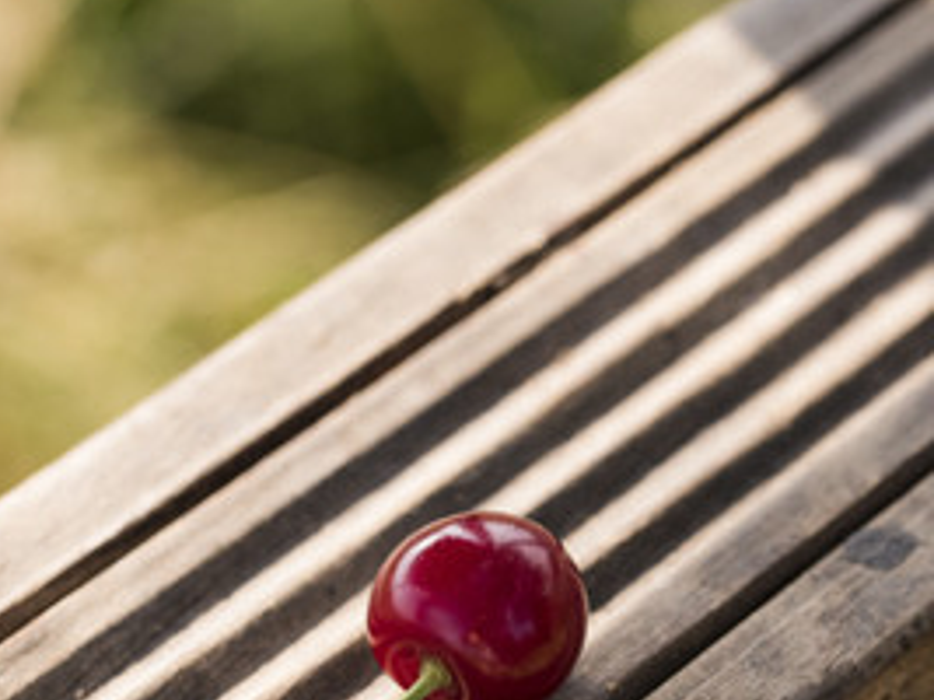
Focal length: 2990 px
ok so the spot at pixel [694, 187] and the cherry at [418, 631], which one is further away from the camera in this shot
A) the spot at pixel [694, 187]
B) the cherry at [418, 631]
A
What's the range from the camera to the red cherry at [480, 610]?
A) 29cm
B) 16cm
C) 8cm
A
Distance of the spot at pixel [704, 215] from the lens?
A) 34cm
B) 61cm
A
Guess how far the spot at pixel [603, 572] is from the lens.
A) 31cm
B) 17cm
A
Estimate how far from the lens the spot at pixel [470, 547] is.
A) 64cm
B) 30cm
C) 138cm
B
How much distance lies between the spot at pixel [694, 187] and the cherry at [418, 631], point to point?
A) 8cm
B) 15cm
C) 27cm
A
